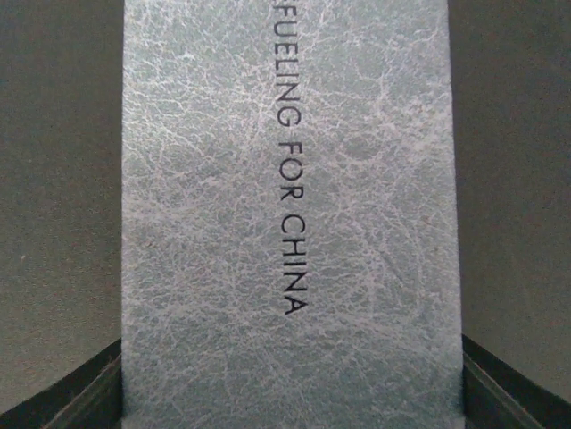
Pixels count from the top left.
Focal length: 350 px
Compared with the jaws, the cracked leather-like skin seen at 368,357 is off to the right.
